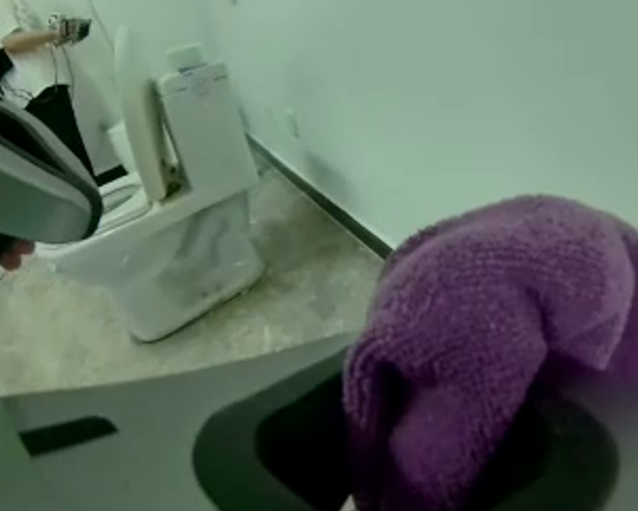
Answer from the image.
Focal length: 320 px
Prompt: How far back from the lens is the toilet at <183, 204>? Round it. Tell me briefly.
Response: 81 cm from the camera.

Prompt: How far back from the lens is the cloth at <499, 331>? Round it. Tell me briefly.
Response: 6 cm from the camera.

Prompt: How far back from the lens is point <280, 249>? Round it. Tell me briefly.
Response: 124 cm from the camera.

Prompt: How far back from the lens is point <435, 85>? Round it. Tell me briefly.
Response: 46 cm from the camera.

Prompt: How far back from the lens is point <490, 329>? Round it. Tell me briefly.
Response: 6 cm from the camera.

